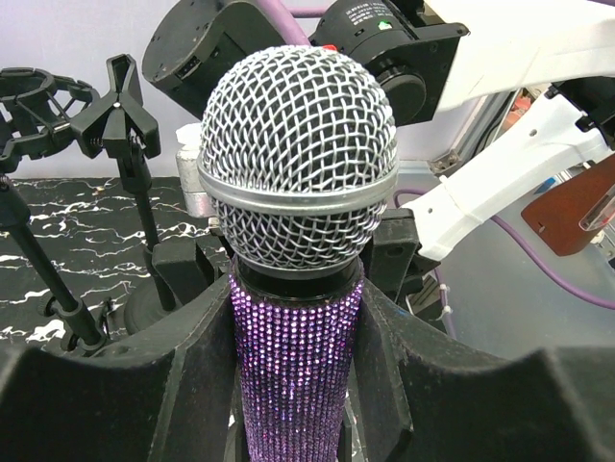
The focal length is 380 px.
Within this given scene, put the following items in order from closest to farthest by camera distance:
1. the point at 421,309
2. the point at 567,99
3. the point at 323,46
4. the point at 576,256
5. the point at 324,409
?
the point at 324,409
the point at 323,46
the point at 567,99
the point at 421,309
the point at 576,256

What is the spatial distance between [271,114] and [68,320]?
1.008ft

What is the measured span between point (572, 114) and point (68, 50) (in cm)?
56.8

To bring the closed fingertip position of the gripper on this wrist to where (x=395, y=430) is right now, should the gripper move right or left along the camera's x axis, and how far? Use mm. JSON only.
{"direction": "right", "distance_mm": 22}

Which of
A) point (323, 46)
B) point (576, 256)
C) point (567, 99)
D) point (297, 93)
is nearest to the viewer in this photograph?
point (297, 93)

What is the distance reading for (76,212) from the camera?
555mm

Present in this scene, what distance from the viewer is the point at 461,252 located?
63.0 centimetres

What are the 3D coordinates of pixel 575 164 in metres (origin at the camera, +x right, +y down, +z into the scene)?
(0.255, -0.065, 0.345)

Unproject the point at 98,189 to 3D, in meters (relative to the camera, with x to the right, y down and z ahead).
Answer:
(-0.317, -0.071, 0.587)

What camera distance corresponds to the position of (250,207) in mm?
79

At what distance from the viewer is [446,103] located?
23.9 cm

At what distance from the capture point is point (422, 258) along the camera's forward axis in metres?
0.423

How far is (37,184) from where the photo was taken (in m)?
0.574

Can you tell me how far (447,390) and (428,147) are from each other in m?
0.756

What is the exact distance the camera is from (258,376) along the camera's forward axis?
0.378 ft

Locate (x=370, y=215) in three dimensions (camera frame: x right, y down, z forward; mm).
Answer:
(16, -4, 87)

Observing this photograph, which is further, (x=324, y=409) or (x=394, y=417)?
(x=324, y=409)

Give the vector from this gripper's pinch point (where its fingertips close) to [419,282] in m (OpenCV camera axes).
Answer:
(0.143, 0.039, 0.298)

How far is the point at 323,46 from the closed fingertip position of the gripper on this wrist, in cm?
15.5

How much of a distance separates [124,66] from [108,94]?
0.030m

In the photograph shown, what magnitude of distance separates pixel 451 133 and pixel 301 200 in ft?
2.425

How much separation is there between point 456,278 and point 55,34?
64.9 centimetres

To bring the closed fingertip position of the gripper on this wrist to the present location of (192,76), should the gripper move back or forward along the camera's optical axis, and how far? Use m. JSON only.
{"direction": "forward", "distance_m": 0.030}

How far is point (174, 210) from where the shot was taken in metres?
0.585

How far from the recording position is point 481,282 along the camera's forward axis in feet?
1.965

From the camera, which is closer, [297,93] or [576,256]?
[297,93]

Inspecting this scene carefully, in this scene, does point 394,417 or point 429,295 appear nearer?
point 394,417
